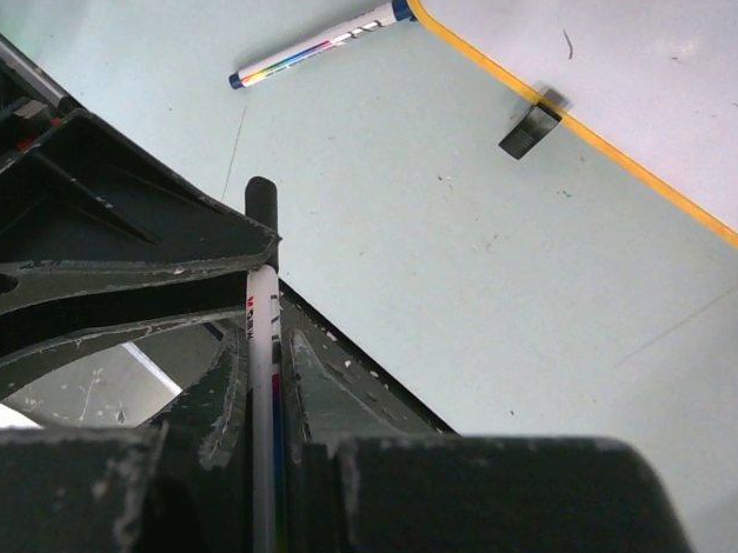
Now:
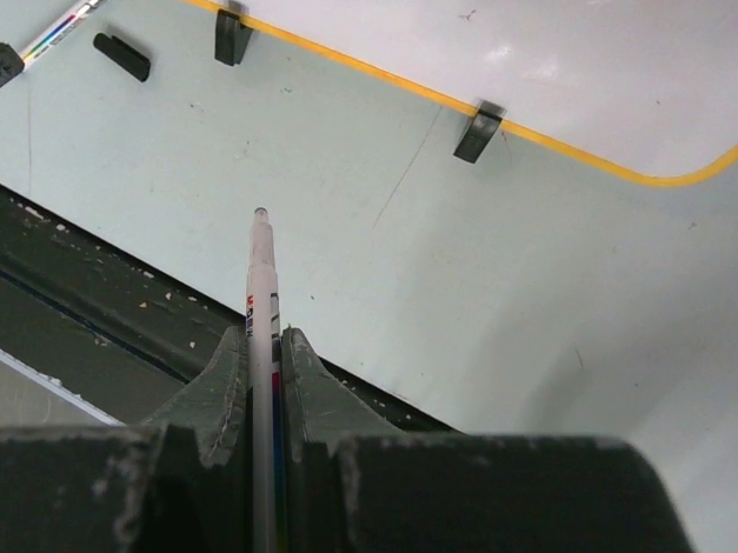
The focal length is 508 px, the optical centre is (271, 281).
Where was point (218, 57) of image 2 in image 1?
[504, 144]
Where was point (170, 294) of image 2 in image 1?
[350, 362]
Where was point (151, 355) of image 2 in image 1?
hidden
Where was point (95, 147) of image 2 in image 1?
[308, 190]
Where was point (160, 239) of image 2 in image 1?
[356, 305]
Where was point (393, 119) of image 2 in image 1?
[691, 262]
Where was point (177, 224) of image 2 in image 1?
[380, 296]
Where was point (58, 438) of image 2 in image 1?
on the gripper
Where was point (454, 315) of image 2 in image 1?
[675, 480]
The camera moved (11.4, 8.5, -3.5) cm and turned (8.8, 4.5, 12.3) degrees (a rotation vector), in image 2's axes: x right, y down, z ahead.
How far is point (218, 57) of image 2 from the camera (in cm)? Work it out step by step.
In image 1: (504, 144)
Lens distortion: small
Without the rotation = (504, 144) rotated by (-8.8, -4.5, -12.3) degrees = (427, 188)
Disparity in x = 427 - 218 = 209 px
Pixels from centre = 427 - 271 = 156 px
Depth = (focal length * move right - pixels from centre * move ahead) / disparity = (508 * 11.4 - 156 * (-3.5)) / 209 = (5791.2 - (-546)) / 209 = 6337.2 / 209 = 30.3 cm
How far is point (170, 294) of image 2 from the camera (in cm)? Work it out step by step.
In image 1: (350, 362)
Lens distortion: small
Without the rotation = (350, 362) rotated by (-8.8, -4.5, -12.3) degrees = (336, 428)
Disparity in x = 336 - 170 = 166 px
Pixels from centre = 336 - 271 = 65 px
Depth = (focal length * move right - pixels from centre * move ahead) / disparity = (508 * 11.4 - 65 * (-3.5)) / 166 = (5791.2 - (-227.5)) / 166 = 6018.7 / 166 = 36.3 cm
